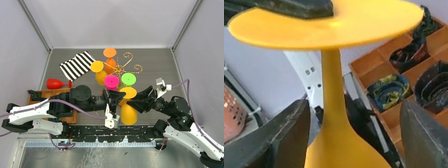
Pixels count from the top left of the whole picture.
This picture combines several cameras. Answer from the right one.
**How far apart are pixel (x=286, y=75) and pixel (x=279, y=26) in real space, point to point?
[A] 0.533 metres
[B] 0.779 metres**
[B] 0.779 metres

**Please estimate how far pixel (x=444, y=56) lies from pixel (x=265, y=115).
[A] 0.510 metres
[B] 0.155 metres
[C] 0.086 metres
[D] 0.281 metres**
[A] 0.510 metres

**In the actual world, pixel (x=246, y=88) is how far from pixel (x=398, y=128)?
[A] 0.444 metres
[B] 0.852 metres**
[A] 0.444 metres

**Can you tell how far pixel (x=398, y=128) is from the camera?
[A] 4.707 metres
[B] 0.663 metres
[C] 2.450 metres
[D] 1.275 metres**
[B] 0.663 metres

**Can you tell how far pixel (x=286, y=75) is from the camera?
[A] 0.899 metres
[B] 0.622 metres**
[A] 0.899 metres

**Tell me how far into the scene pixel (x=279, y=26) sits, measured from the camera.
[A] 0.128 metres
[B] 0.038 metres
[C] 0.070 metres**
[A] 0.128 metres

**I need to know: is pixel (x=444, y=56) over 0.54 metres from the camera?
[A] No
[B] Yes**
[B] Yes

